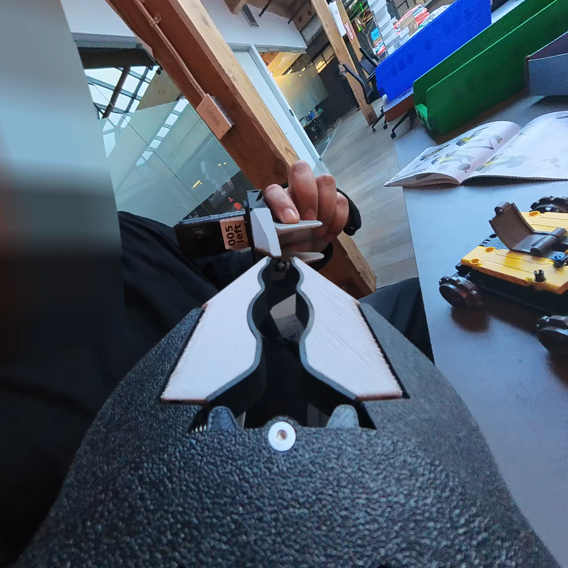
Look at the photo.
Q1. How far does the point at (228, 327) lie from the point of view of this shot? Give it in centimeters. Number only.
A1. 8.6

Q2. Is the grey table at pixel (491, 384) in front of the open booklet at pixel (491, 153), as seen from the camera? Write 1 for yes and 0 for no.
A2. 1

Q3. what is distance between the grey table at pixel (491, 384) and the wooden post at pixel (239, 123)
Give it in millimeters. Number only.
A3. 1009

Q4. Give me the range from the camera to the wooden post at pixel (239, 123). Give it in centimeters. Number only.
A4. 87.0

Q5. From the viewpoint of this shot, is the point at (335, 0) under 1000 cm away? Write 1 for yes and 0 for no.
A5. 1

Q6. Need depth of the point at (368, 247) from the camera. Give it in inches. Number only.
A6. 65.9

